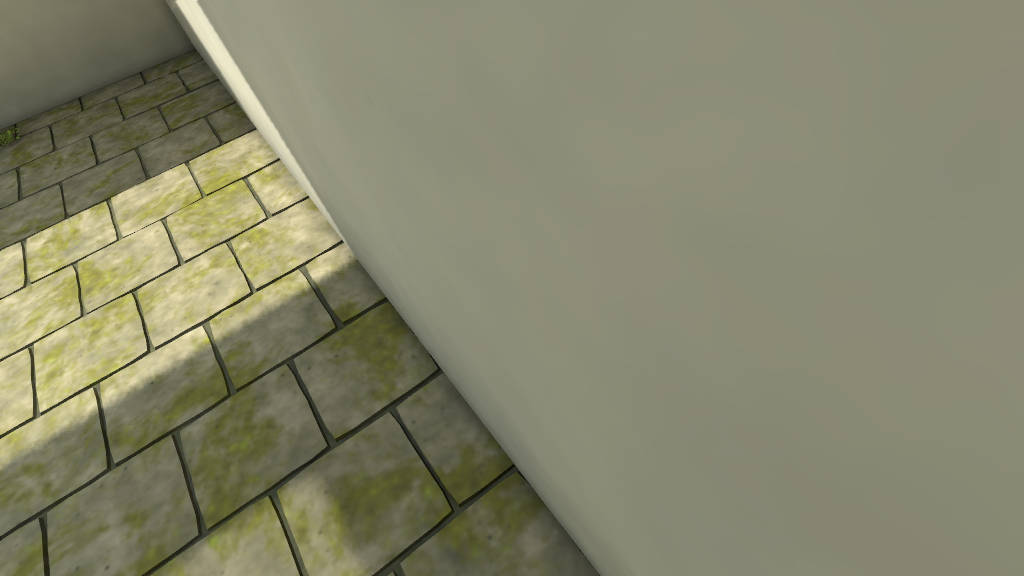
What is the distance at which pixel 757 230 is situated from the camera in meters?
0.11

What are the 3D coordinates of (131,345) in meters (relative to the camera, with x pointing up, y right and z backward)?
(-0.112, -0.743, -1.020)

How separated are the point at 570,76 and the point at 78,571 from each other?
100.2cm

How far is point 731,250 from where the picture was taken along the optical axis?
0.401 feet

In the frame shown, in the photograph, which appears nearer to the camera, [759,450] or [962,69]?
[962,69]

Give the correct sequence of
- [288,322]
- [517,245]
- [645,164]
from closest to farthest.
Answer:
[645,164]
[517,245]
[288,322]

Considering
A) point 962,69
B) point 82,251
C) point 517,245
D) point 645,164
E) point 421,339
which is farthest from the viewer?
point 82,251

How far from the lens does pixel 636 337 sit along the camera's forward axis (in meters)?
0.19

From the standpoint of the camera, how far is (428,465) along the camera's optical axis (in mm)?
779

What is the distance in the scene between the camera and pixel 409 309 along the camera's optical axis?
0.78 m

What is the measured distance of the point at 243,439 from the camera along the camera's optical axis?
849mm

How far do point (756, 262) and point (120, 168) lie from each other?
5.902 ft

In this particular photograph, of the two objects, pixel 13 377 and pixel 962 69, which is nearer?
pixel 962 69

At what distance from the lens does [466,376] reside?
0.66 metres

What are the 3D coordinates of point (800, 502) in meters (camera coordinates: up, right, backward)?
(-0.065, 0.088, -0.159)

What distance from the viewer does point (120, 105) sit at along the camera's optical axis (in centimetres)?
171.9

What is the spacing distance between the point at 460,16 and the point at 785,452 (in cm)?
16.6

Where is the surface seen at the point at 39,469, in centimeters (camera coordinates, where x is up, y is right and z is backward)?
(-30.3, -78.9, -87.1)

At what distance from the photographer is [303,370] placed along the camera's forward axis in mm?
918

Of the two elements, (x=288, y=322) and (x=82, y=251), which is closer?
(x=288, y=322)

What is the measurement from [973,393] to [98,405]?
120.0 cm

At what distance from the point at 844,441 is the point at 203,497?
91.3 cm

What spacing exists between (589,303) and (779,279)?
9.8 cm
